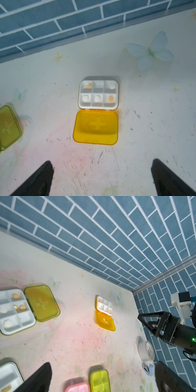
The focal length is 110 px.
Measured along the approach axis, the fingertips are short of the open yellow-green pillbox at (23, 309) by 18 centimeters.
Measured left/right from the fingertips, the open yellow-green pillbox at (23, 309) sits 20 centimeters to the left.
